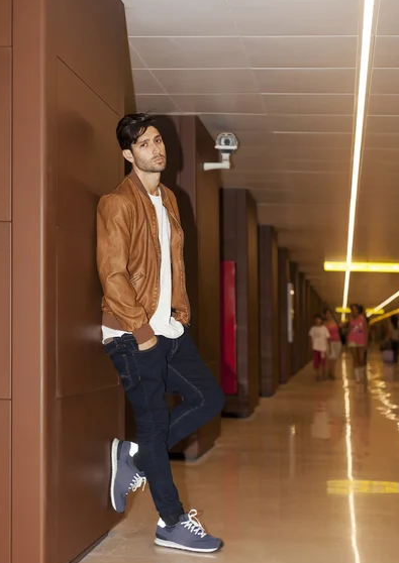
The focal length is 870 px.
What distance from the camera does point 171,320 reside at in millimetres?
3912

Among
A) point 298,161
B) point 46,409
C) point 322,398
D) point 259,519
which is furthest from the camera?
point 322,398

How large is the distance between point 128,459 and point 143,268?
0.89 meters

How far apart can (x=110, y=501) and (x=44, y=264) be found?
1465mm

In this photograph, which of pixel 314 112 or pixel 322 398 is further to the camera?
pixel 322 398

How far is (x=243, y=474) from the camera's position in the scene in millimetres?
6021

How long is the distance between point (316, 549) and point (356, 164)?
19.5ft

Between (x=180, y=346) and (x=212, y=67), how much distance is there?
260 centimetres

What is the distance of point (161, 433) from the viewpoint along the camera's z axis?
380 centimetres

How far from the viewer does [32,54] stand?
3.23 meters

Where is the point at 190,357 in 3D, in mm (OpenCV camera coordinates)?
(-42, 349, 3979)

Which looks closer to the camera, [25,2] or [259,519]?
[25,2]

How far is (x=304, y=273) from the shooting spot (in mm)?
25398

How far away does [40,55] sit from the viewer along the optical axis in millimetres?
3228

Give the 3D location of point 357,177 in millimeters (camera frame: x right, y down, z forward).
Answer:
(1793, -1190, 9878)

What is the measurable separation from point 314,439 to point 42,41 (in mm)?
5517

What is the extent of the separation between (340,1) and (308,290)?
2546 centimetres

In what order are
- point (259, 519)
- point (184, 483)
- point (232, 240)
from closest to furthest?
point (259, 519) < point (184, 483) < point (232, 240)

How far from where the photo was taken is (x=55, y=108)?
3.35 m

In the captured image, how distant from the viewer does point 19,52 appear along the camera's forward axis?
3240mm

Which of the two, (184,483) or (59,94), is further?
(184,483)

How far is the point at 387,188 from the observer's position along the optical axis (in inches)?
418

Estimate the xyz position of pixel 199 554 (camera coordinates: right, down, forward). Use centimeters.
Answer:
(0, 119, 379)
